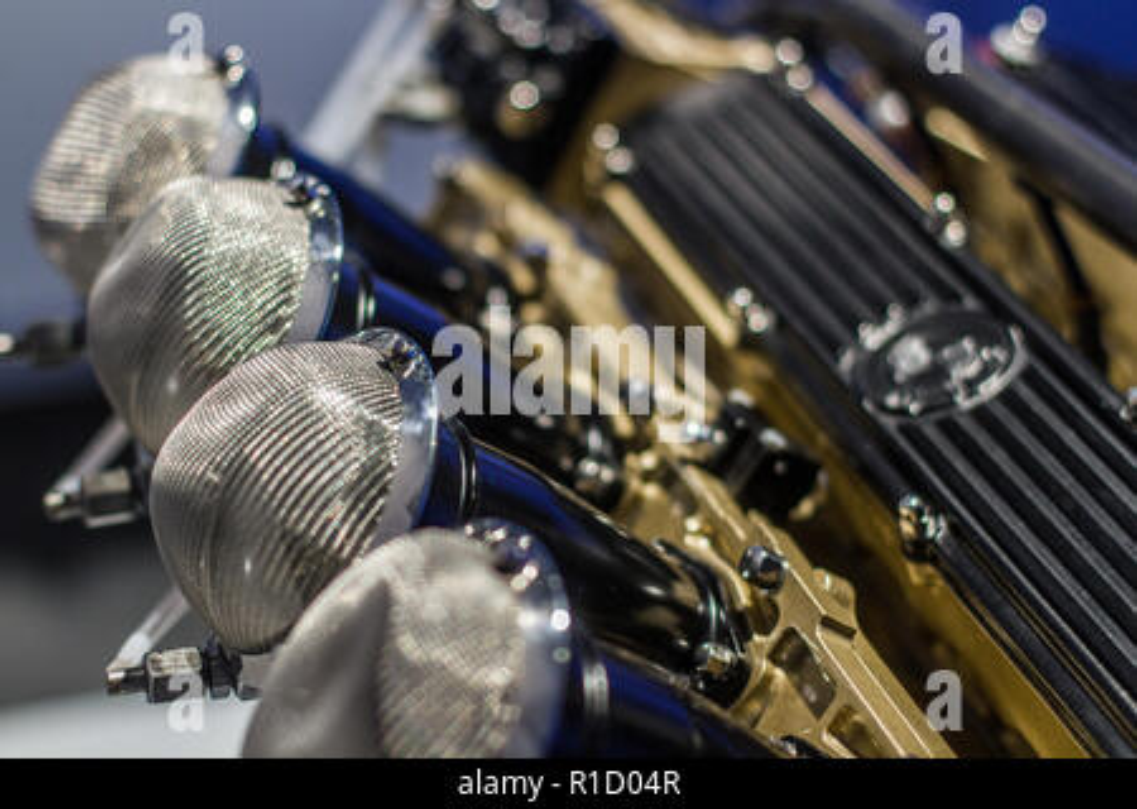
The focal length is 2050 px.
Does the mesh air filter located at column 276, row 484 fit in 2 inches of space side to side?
no
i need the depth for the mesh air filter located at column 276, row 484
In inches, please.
19
